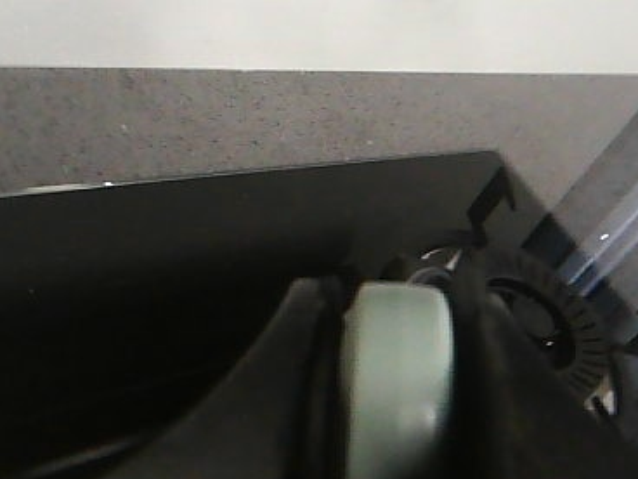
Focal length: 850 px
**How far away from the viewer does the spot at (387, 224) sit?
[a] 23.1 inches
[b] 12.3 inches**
a

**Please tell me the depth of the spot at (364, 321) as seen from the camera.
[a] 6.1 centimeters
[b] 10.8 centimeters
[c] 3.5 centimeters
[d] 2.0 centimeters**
b

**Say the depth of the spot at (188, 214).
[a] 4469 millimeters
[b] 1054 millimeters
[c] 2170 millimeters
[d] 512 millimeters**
d

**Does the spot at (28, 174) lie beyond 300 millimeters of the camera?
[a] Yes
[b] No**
a

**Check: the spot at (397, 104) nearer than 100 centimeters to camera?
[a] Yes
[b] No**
a

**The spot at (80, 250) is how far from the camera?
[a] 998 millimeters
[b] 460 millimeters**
b

